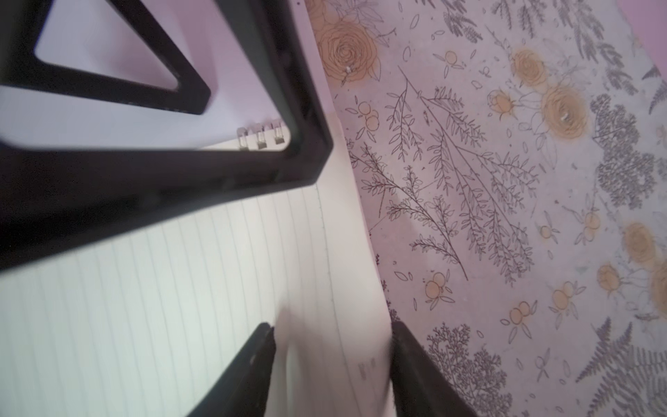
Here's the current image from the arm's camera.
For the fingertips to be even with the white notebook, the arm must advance 7 mm.
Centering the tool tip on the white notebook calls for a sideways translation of 89 mm left.
